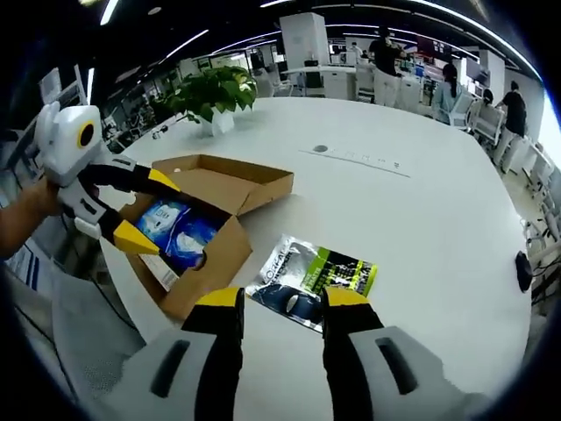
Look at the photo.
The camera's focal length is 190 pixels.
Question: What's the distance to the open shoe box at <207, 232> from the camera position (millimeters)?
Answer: ~270 mm

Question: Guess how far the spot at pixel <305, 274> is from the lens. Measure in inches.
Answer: ~10.0 in

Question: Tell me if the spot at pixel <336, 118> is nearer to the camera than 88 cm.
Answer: yes

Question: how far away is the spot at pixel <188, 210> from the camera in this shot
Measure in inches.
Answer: ~11.9 in

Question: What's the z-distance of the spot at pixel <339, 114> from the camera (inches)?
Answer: ~26.2 in

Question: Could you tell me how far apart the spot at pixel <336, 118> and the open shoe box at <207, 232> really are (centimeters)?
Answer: ~61.9 cm

